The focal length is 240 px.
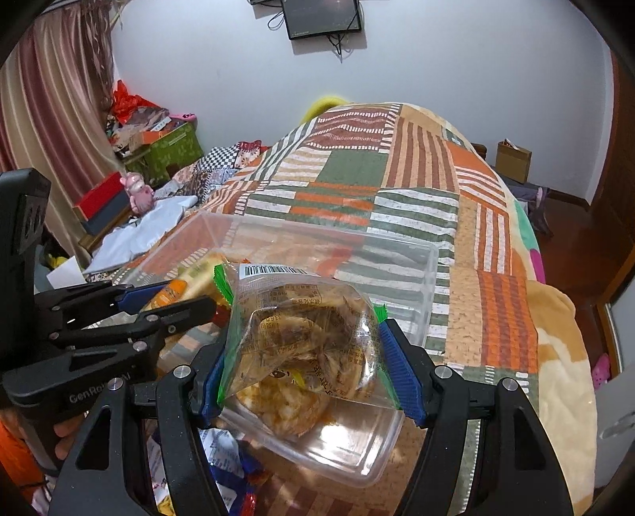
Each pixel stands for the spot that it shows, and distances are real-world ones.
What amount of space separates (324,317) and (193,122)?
6.363ft

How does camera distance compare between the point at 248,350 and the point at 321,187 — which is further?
the point at 321,187

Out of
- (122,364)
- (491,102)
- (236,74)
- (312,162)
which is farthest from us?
(236,74)

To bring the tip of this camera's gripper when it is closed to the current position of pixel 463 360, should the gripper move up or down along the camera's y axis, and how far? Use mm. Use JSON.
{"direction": "down", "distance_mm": 43}

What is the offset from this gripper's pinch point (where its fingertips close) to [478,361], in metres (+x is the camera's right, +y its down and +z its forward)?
(0.137, 0.044, 0.027)

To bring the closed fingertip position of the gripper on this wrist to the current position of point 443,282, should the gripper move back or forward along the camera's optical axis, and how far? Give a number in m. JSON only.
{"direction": "forward", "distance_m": 0.098}

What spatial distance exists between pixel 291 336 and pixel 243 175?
0.519 meters

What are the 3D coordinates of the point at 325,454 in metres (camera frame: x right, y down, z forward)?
(0.010, 0.132, 0.132)

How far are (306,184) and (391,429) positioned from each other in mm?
373

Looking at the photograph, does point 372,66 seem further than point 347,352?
Yes

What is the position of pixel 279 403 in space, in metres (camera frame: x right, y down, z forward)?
(-0.018, 0.080, 0.124)

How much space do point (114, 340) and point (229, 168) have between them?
966mm

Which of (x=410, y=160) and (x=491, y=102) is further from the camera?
(x=491, y=102)

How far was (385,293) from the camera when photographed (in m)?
0.233

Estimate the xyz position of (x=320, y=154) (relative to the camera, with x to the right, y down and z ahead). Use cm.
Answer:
(1.8, -21.1, 44.3)

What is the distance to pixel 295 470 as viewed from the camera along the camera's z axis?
124mm

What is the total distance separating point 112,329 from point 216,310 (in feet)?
0.236

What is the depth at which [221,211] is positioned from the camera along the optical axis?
1.286ft

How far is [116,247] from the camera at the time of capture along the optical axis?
672 mm

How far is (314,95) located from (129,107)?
1.488 metres

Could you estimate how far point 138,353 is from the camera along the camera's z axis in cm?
8.0

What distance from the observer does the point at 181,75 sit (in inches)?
46.28

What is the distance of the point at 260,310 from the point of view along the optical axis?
96mm

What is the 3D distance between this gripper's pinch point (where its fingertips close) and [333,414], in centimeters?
7.9

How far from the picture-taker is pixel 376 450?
0.415 feet

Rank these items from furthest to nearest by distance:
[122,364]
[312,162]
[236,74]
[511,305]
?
[236,74] → [312,162] → [511,305] → [122,364]

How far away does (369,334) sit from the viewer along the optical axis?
93 millimetres
